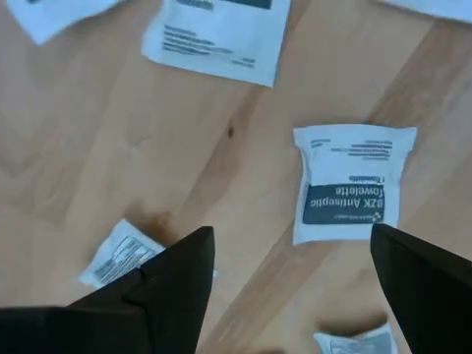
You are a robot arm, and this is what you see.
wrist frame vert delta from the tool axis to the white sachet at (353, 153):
up by 2.1 centimetres
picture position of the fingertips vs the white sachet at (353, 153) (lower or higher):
lower
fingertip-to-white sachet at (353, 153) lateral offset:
right by 2.7 centimetres
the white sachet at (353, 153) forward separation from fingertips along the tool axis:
2.9 centimetres
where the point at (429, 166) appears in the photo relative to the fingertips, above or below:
above
